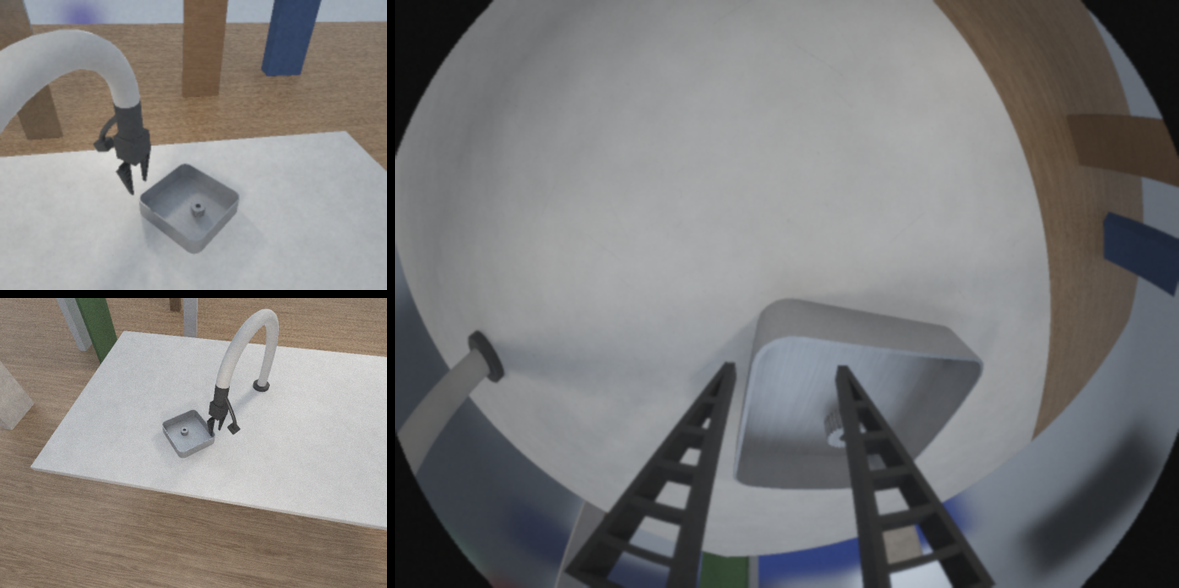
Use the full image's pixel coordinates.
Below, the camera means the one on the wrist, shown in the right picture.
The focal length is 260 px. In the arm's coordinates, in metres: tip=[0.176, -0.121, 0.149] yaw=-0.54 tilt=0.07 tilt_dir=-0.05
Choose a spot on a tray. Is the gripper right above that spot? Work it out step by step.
Tray: pixel (811, 396)
Spot straight below the gripper: (781, 299)
Gap right in the picture ≈ 0.028 m
Gap up in the picture ≈ -0.095 m
Picture right, in the arm's axes = (cos(yaw), sin(yaw)) = (cos(-0.54), sin(-0.54)) = (0.858, -0.514)
Picture up, in the arm's axes = (-sin(yaw), cos(yaw)) = (0.514, 0.858)
Move = gap right × picture right + gap up × picture up = 0.028 × (0.858, -0.514) + (-0.095) × (0.514, 0.858) = (-0.025, -0.096) m
New position = tip + move = (0.176, -0.121) + (-0.025, -0.096) = (0.151, -0.217) m
Length of the move = √((-0.025)² + (-0.096)²) = 0.099 m
Lined up (within 0.02 m)? 0.099 ≥ 0.02, so no
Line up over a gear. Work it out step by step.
Gear: pixel (836, 429)
Spot straight below the gripper: (781, 299)
Gap right in the picture ≈ 0.051 m
Gap up in the picture ≈ -0.120 m
Picture right, in the arm's axes = (cos(yaw), sin(yaw)) = (cos(-0.54), sin(-0.54)) = (0.858, -0.514)
Picture up, in the arm's axes = (-sin(yaw), cos(yaw)) = (0.514, 0.858)
Move = gap right × picture right + gap up × picture up = 0.051 × (0.858, -0.514) + (-0.120) × (0.514, 0.858) = (-0.018, -0.129) m
New position = tip + move = (0.176, -0.121) + (-0.018, -0.129) = (0.158, -0.250) m
Length of the move = √((-0.018)² + (-0.129)²) = 0.130 m
Lined up to begin with (within 0.02 m)? 0.130 ≥ 0.02, so no
